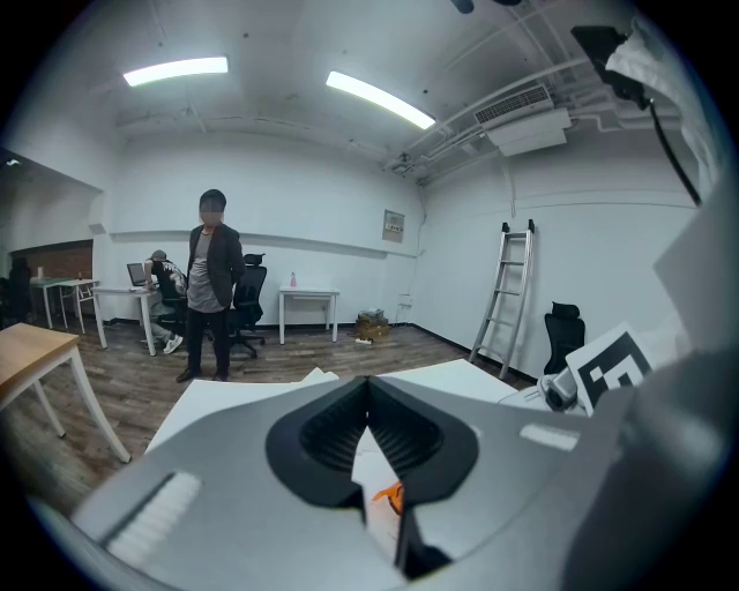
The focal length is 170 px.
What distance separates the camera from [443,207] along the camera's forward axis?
256.2cm

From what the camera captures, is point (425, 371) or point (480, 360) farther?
point (480, 360)

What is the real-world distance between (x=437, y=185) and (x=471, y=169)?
705mm

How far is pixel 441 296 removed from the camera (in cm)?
262.6

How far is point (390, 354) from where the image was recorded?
2.057 m

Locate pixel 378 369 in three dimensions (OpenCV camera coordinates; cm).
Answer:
(13.1, 79.2, 170.7)

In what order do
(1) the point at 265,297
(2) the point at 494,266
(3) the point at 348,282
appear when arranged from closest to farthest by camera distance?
(2) the point at 494,266 → (1) the point at 265,297 → (3) the point at 348,282

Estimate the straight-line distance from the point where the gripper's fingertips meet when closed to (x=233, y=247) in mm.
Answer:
1347

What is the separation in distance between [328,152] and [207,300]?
8.199 ft

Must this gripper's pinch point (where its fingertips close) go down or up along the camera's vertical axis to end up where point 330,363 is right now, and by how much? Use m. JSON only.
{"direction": "down", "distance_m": 0.682}

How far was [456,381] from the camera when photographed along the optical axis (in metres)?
0.459

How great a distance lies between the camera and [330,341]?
2.262 meters

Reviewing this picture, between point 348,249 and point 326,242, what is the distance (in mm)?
353

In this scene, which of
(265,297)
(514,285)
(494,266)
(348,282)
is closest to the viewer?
(514,285)

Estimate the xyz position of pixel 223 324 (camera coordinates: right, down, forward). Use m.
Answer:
(-1.056, 0.238, 1.081)

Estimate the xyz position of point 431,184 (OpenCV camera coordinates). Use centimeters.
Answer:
(119.9, -199.1, 277.2)

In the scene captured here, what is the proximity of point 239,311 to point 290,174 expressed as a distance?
6.179 feet

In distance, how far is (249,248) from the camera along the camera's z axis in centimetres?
205.0

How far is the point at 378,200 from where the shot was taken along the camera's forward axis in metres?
2.613

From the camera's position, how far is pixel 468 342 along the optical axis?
2163 millimetres

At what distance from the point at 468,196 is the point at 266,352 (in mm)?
3350

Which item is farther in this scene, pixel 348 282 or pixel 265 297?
pixel 348 282

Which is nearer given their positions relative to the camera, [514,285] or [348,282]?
[514,285]

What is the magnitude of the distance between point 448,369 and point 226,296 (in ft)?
4.493

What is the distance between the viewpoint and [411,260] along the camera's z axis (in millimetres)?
3100

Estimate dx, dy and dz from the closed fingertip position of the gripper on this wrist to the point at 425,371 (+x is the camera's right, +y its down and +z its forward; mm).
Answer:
(184, 197, 406)

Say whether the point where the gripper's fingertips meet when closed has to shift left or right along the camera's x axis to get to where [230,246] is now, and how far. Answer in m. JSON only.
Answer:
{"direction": "left", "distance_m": 0.932}
